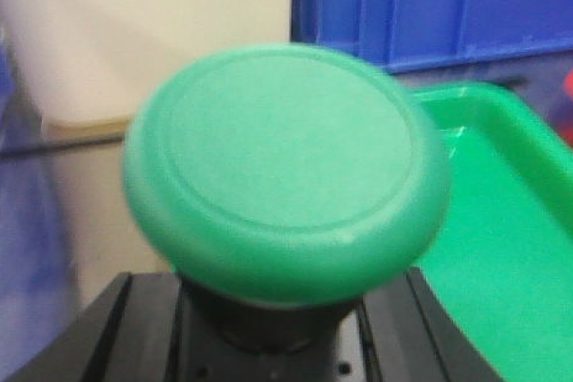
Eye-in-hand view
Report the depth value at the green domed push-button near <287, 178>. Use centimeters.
About 7.1 cm.
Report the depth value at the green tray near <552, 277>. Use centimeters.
About 34.7 cm.
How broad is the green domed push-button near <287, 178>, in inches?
1.6 in wide.
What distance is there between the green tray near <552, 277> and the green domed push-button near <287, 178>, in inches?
~12.8 in
